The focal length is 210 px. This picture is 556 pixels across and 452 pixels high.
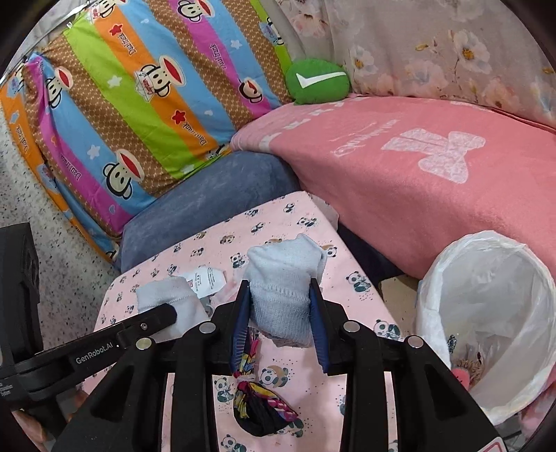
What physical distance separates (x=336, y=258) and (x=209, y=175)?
750 millimetres

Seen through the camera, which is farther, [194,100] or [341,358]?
[194,100]

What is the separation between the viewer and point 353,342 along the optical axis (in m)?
0.070

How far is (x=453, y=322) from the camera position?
0.295 metres

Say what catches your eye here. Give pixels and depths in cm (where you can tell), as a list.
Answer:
- thin white plastic bag (431,313): 17.9 cm
- bin (487,313)

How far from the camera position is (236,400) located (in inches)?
6.73

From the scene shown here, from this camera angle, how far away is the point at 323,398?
0.177 m

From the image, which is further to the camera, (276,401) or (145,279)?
(145,279)

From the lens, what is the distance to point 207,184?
0.809 metres

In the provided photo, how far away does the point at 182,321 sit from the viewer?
159 mm

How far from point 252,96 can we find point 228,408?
1183 millimetres

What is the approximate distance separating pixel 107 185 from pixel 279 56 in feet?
3.642

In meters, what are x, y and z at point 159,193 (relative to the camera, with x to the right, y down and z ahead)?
(-0.570, -0.193, 0.903)

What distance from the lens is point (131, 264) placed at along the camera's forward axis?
0.588 m

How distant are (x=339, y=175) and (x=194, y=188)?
1.990 ft

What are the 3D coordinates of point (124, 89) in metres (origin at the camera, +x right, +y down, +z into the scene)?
(-0.650, -0.603, 0.568)

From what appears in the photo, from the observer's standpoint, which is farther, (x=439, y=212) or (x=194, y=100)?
(x=194, y=100)

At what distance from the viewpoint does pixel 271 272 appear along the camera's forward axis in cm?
10.8
